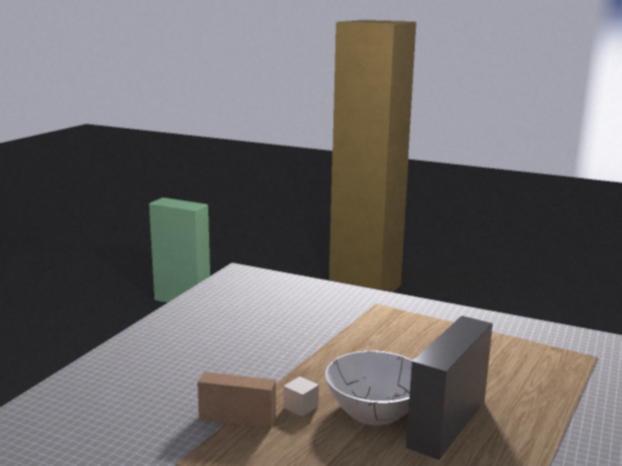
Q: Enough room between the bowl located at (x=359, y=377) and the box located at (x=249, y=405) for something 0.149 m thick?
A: No.
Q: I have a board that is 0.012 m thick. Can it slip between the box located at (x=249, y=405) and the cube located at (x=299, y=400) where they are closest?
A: Yes.
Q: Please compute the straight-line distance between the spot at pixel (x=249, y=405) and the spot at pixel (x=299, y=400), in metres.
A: Approximately 0.078 m.
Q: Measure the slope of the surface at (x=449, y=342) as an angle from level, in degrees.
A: Approximately 0°.
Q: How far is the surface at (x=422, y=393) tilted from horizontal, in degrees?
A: Approximately 90°.
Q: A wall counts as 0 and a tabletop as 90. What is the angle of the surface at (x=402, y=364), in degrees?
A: Approximately 17°.
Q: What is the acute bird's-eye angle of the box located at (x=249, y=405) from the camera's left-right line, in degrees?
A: Approximately 11°.
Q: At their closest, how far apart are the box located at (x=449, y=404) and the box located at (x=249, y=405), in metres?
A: Approximately 0.191 m.
